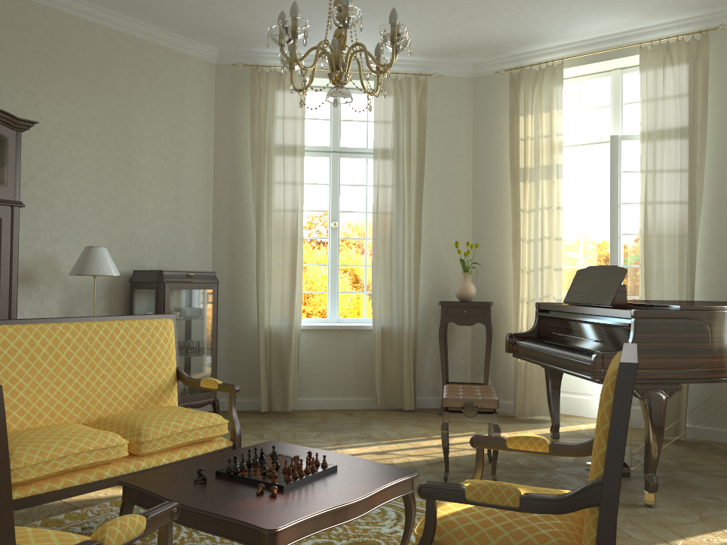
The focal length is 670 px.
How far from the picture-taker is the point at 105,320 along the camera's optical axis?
3752 millimetres

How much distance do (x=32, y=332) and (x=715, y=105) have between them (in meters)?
5.47

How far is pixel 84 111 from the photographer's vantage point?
5.63 m

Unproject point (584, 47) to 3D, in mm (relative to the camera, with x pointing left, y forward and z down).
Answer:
(-2091, 6306, -2131)

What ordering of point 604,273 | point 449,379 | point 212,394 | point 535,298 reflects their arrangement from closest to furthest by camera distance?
1. point 604,273
2. point 212,394
3. point 535,298
4. point 449,379

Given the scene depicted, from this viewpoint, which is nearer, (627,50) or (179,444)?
(179,444)

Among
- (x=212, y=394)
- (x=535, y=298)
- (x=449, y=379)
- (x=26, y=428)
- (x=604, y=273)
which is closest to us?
(x=26, y=428)

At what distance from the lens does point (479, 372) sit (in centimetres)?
698

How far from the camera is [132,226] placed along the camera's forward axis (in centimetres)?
599

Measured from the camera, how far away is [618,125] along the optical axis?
21.1 ft

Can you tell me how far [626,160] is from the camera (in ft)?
20.3

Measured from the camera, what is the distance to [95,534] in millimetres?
1536

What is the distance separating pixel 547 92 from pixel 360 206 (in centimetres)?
223

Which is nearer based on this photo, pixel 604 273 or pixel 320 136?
pixel 604 273

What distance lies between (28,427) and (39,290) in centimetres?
230

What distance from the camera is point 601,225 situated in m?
6.56

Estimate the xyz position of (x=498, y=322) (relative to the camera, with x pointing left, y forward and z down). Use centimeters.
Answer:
(-138, 686, 51)

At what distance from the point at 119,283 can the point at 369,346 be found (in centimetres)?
252

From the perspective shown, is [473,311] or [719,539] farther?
[473,311]

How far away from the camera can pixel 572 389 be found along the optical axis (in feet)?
21.9

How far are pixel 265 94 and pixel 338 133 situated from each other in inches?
36.6

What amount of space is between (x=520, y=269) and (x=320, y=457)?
13.2 feet

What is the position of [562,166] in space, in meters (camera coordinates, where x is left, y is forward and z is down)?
(-1.87, 6.30, -1.00)
